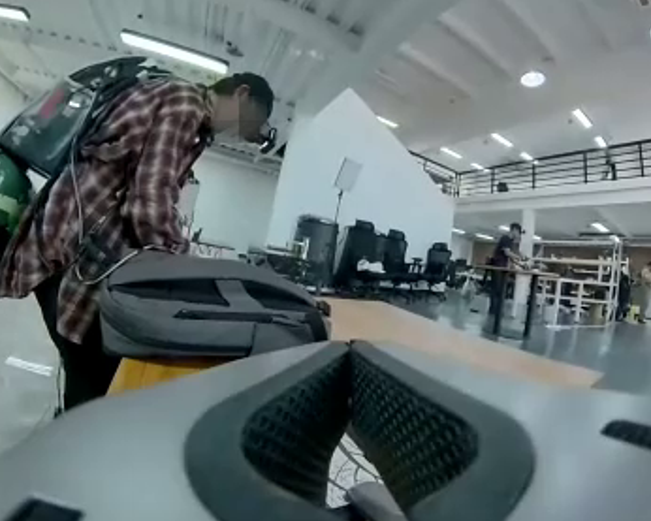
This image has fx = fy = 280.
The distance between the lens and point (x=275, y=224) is 3.701 metres.
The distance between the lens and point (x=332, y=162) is 4.070 metres.
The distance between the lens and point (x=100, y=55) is 2.735 metres.
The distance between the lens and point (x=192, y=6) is 1.926 metres.
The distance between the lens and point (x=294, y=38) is 2.303 metres.
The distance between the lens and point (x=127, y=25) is 2.193 metres.
